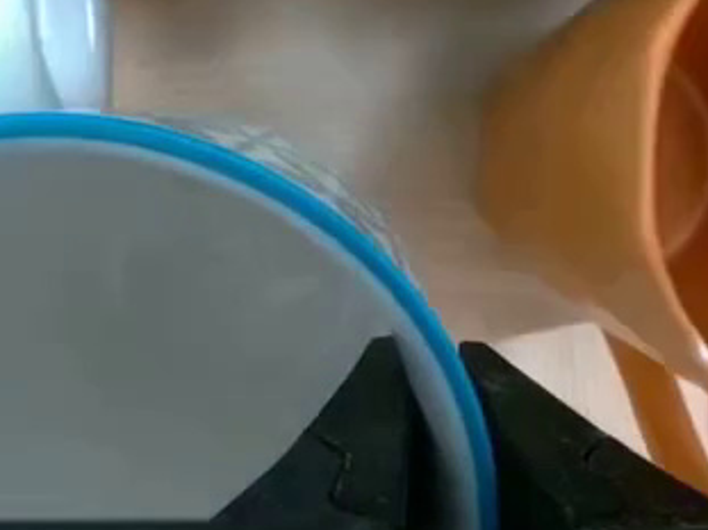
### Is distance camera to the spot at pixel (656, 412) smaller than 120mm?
nope

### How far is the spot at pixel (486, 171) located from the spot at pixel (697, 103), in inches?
They're about 2.6in apart.

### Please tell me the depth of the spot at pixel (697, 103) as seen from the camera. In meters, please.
About 0.188m.

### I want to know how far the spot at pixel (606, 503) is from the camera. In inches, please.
Its depth is about 2.4in.

